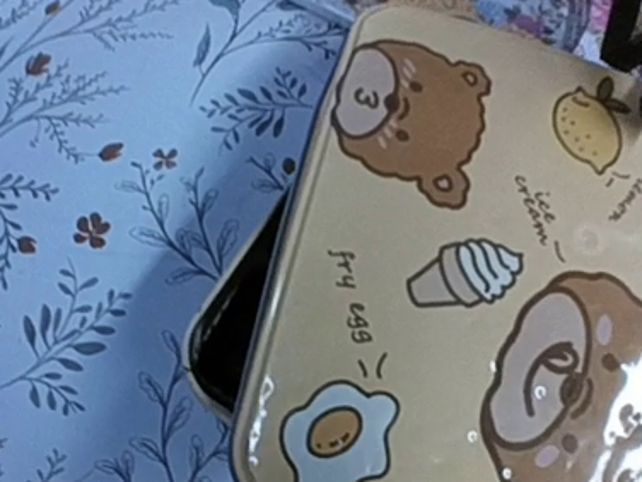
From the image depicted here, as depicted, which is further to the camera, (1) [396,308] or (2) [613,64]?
(2) [613,64]

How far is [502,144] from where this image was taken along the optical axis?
0.620 ft

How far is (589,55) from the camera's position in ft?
0.950

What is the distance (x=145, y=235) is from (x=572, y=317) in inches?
6.67

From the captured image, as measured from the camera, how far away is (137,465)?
0.203m

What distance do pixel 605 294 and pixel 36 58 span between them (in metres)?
0.283

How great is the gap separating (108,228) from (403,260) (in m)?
0.135

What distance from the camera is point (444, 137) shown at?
7.37 inches

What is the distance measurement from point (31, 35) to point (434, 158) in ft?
0.757

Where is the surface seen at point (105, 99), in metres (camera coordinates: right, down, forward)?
(-0.104, -0.069, 0.263)

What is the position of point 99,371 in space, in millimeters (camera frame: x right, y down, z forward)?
(-88, 51, 216)

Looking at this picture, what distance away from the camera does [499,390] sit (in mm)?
157

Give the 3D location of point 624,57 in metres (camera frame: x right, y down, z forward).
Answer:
(0.136, -0.084, 0.230)

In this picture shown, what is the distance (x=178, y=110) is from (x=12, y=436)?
162 millimetres

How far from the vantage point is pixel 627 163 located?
0.192 m

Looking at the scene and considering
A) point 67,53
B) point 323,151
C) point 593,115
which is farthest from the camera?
point 67,53

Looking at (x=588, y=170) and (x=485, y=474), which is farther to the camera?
(x=588, y=170)

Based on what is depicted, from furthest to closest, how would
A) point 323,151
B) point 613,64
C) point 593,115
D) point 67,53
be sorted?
point 67,53 > point 613,64 > point 593,115 > point 323,151

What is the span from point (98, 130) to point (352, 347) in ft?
0.561

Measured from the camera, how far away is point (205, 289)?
0.759ft

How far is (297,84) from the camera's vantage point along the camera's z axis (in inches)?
10.71

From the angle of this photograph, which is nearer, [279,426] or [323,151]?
[279,426]

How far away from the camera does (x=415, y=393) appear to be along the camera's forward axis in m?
0.154
